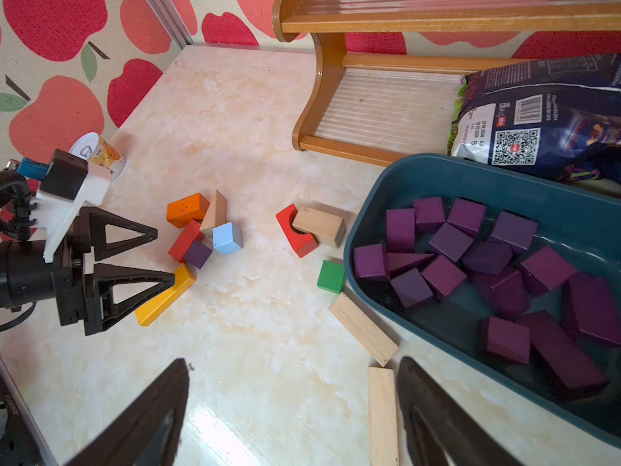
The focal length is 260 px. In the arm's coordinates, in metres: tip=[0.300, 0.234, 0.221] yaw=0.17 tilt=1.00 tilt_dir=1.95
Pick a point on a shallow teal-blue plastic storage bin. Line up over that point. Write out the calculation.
Shallow teal-blue plastic storage bin: at (459, 173)
Going straight down, the gripper lands at: (350, 377)
Gap right in the image ≈ 0.133 m
Gap up in the image ≈ 0.172 m
Image right, in the arm's axes = (cos(yaw), sin(yaw)) = (cos(0.17), sin(0.17)) = (0.986, 0.169)
Image up, in the arm's axes = (-sin(yaw), cos(yaw)) = (-0.169, 0.986)
Move = gap right * image right + gap up * image up = 0.133 * (0.986, 0.169) + 0.172 * (-0.169, 0.986) = (0.102, 0.192) m
New position = tip + move = (0.300, 0.234) + (0.102, 0.192) = (0.402, 0.426) m
Length of the move = sqrt(0.102^2 + 0.192^2) = 0.217 m
Lined up before the move (within 0.02 m)? 0.217 >= 0.02, so no
